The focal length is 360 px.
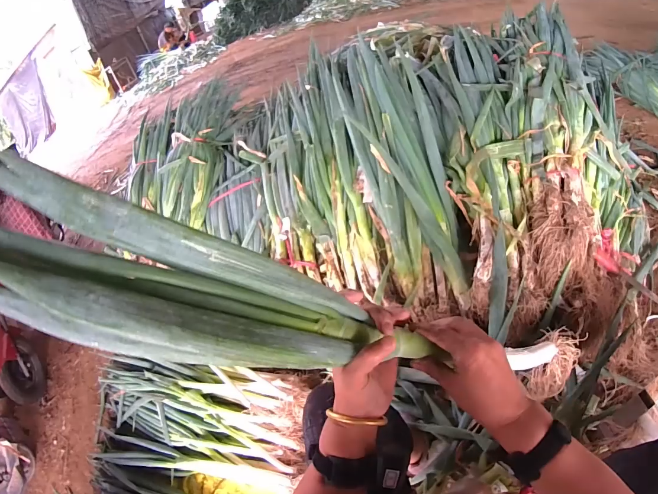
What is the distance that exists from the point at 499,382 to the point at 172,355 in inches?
11.47

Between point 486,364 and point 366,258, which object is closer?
point 486,364

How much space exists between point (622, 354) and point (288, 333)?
0.936 m

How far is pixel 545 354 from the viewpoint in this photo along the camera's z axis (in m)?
0.411

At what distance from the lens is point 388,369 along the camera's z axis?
1.213 ft

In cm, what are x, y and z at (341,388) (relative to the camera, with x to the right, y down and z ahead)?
(0.9, 13.5, 33.0)

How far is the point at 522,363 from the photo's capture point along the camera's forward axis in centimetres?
39.7

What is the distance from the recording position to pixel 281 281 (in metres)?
0.334

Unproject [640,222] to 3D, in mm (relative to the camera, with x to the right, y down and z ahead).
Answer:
(1018, -74, 868)

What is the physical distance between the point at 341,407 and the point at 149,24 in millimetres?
8722

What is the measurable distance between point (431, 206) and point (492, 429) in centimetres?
65.3

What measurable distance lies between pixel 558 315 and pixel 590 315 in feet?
0.263

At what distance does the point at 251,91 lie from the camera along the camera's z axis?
10.048 feet

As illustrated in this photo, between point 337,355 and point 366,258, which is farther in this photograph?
point 366,258

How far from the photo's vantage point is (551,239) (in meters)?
0.682

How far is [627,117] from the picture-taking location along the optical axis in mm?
1280

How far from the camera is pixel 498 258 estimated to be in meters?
0.735

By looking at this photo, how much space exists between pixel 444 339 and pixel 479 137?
67.5 cm

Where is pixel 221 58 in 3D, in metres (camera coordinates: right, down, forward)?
(-1.745, -2.815, 4.861)

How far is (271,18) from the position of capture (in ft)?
16.724
